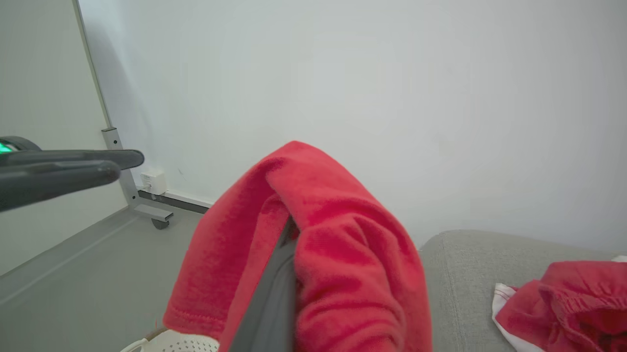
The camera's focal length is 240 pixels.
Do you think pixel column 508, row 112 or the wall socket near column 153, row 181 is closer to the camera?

Pixel column 508, row 112

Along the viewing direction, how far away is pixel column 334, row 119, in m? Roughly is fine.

Approximately 0.64 meters

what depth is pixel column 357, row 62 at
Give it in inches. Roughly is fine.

Approximately 22 inches

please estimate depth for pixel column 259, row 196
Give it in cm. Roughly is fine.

Approximately 10 centimeters

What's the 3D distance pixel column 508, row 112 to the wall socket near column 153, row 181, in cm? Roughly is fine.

Approximately 116 centimeters

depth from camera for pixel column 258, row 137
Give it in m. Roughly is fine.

Approximately 0.75 meters

